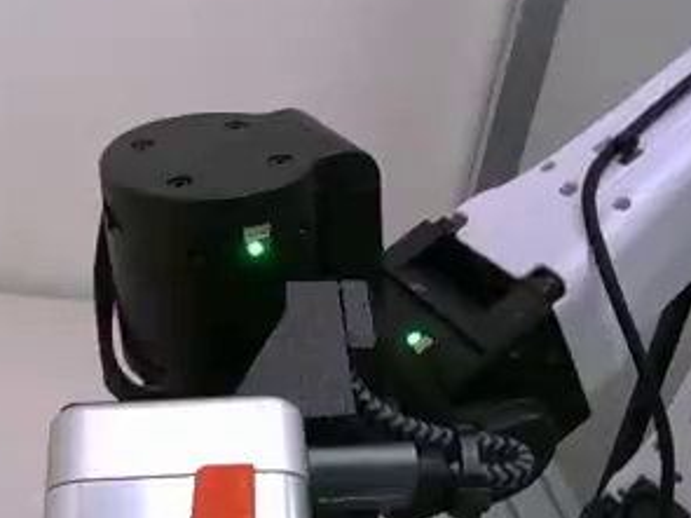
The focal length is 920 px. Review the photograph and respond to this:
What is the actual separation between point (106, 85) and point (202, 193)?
707 millimetres

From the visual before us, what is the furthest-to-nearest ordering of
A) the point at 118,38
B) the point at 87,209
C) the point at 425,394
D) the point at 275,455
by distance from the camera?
1. the point at 87,209
2. the point at 118,38
3. the point at 425,394
4. the point at 275,455

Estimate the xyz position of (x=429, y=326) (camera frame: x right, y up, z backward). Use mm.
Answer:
(26, -22, -293)

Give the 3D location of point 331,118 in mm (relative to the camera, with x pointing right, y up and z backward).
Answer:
(-16, 142, -932)

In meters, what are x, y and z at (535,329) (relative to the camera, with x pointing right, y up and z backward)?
(0.057, -0.022, -0.287)

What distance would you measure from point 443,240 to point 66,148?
2.190 feet

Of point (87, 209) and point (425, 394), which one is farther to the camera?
point (87, 209)

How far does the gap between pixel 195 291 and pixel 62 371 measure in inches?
26.09

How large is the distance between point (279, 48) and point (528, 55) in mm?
235

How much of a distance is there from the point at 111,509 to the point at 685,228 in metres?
0.24

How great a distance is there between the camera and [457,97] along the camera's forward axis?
94.3cm

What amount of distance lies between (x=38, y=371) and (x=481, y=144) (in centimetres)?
48.1

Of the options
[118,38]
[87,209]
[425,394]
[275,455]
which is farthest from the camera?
[87,209]

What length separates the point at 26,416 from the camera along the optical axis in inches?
30.02

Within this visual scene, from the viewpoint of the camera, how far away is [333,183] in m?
0.25

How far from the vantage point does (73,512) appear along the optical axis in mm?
141

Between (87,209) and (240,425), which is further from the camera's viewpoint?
(87,209)

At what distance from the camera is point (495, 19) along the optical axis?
916 millimetres

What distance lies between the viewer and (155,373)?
0.24m

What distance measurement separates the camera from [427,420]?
274 mm

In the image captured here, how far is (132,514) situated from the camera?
14.0 cm

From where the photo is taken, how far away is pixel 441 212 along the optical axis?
99.2cm
